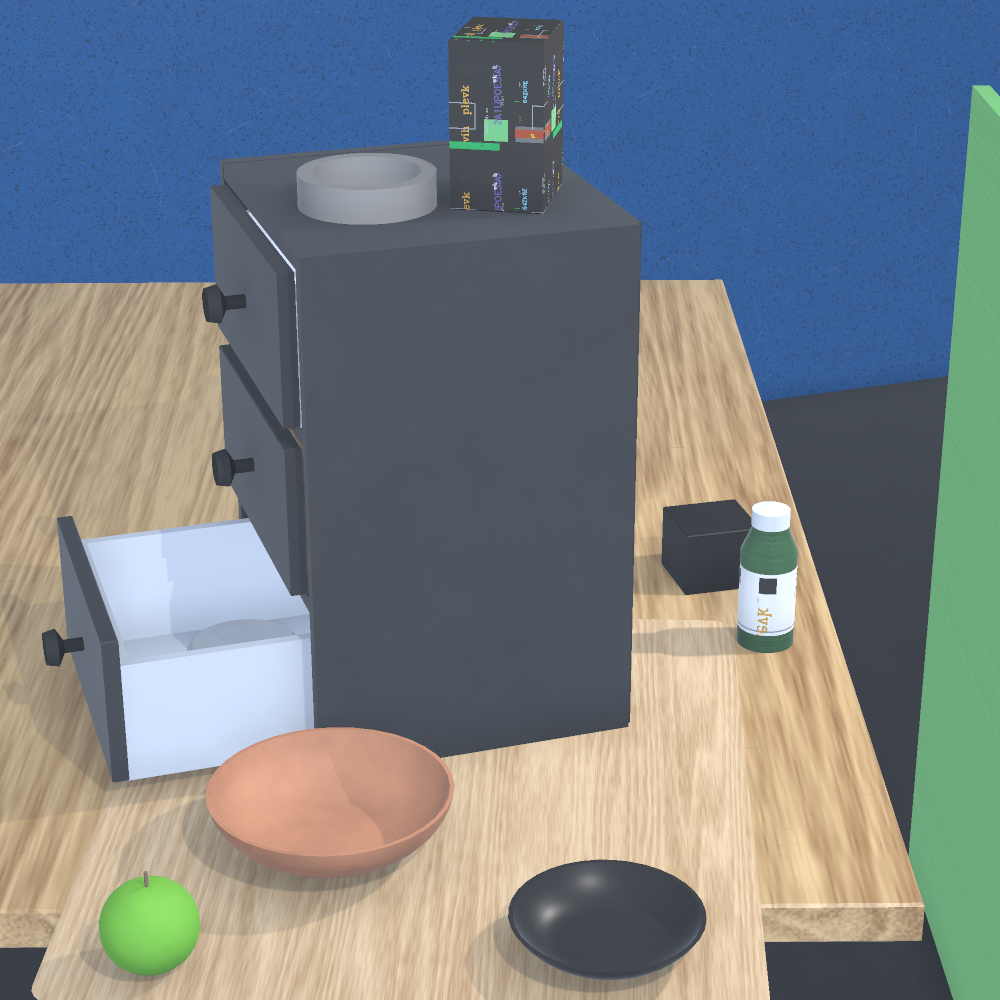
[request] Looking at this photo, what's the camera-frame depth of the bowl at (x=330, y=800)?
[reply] Its depth is about 1.55 m.
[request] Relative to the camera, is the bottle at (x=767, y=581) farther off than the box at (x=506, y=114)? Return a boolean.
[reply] True
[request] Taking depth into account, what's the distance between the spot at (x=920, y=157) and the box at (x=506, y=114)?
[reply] Just about 3.07 m.
